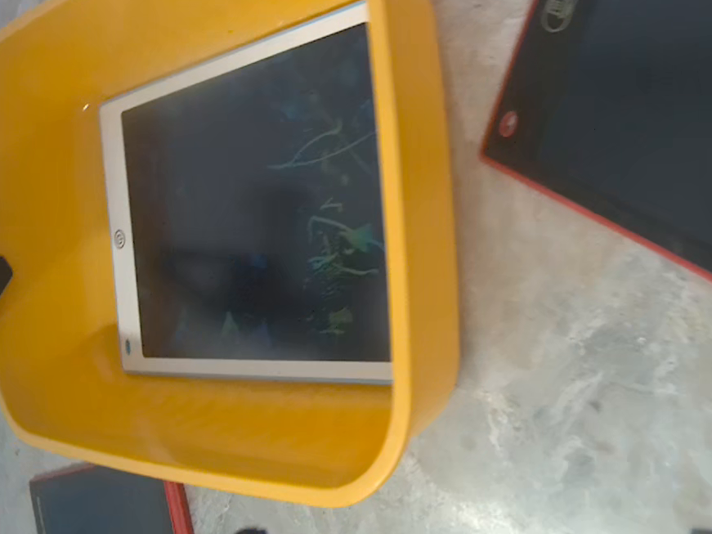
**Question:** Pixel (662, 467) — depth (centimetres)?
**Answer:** Looks like 20.0 centimetres.

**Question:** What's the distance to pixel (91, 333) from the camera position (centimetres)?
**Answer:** I'd estimate 45.8 centimetres.

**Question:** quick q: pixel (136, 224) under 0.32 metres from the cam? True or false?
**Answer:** false

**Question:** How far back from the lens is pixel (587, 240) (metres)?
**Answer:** Around 0.215 metres.

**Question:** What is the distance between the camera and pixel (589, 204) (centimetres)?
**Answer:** Approximately 21.1 centimetres.

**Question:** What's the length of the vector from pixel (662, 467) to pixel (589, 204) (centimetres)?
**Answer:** 10.2 centimetres or so.

